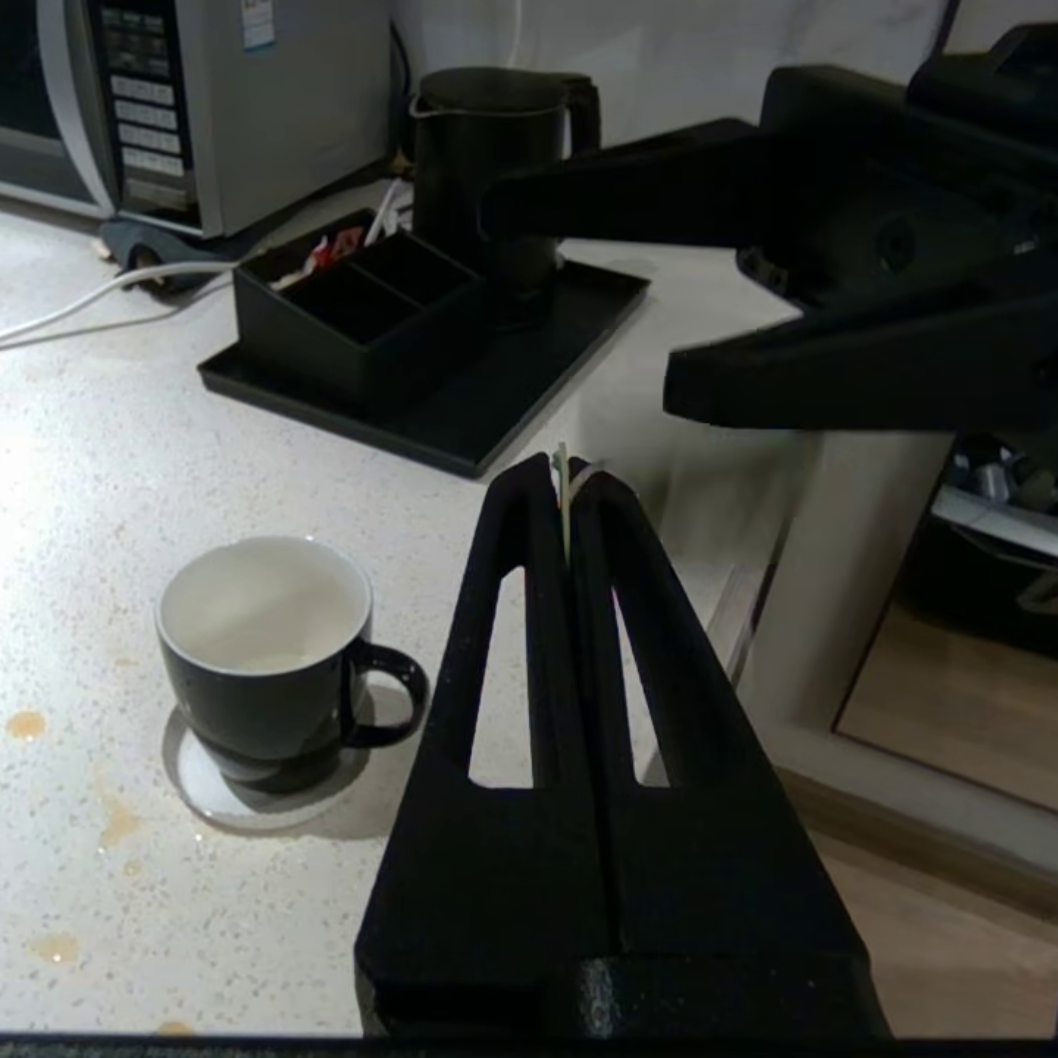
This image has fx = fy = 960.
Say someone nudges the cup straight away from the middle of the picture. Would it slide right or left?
left
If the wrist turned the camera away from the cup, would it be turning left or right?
right
